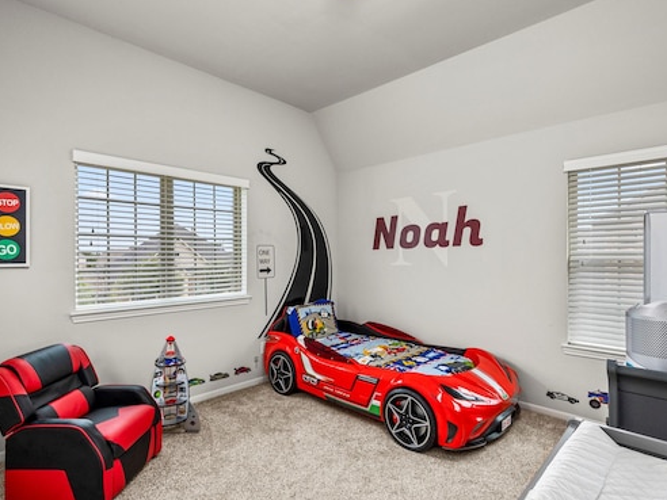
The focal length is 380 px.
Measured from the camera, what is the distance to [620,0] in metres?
2.43

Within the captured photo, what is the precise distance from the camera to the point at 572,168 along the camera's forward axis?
3.04 meters

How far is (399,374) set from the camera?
8.94 feet

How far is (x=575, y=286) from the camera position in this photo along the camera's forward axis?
10.2 ft

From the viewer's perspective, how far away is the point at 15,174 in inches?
93.8

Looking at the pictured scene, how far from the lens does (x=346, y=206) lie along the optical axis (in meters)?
4.61

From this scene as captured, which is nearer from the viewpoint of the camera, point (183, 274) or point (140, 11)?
point (140, 11)

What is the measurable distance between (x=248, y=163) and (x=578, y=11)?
2.78 m

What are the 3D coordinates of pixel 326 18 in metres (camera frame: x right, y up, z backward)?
(-0.06, 1.58, -2.64)

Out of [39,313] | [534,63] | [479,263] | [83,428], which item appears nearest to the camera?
[83,428]

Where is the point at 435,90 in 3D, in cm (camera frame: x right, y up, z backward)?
(90, 141, -344)

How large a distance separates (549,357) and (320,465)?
2.06 m

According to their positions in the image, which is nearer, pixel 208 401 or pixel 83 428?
pixel 83 428

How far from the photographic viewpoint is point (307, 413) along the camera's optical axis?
311cm

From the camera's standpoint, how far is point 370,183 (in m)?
4.38

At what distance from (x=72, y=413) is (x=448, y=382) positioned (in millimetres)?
2329

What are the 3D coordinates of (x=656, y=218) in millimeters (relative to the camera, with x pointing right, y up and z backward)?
(1129, 107, -1388)

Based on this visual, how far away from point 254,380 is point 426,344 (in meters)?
1.75

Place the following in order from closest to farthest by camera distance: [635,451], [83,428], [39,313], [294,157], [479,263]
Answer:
[635,451] → [83,428] → [39,313] → [479,263] → [294,157]

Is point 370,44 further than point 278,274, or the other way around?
point 278,274

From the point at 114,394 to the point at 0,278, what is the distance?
3.37 ft

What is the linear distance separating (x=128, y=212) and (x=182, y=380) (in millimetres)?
1375

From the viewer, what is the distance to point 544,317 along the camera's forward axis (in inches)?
126
